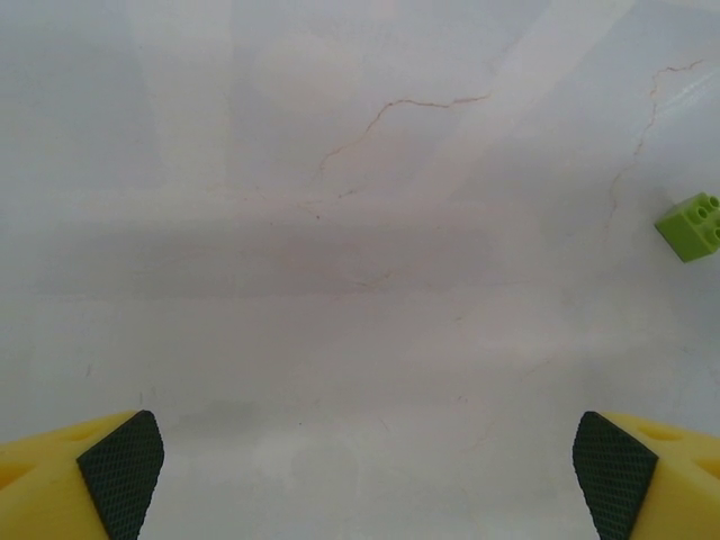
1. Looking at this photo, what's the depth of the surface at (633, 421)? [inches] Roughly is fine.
3in
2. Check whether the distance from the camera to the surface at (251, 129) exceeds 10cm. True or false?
True
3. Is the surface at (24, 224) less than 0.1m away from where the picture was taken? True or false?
False
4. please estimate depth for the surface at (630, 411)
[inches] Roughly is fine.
9in
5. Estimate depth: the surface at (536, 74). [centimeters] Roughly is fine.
30cm
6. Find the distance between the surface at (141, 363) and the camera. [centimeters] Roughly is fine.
17cm
